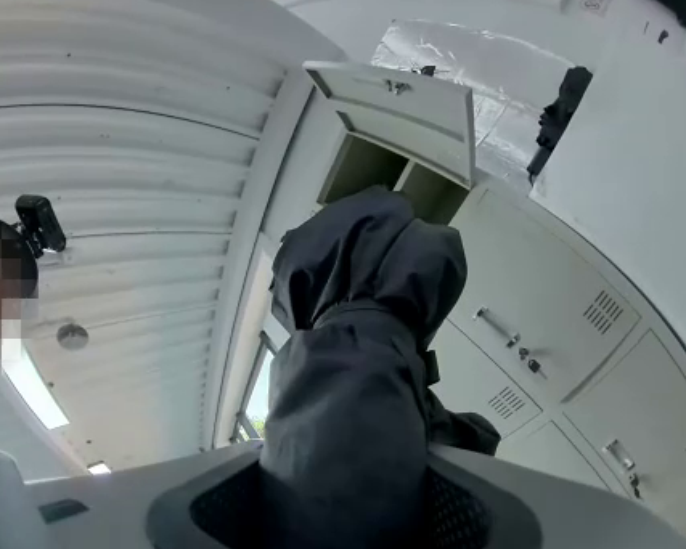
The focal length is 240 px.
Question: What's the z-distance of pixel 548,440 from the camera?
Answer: 38.3cm

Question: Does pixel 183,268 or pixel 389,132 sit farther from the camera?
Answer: pixel 183,268

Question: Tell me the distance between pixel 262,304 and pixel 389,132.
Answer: 189.5cm

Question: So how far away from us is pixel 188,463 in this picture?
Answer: 6.0cm

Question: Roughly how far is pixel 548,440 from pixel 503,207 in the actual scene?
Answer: 55.1cm

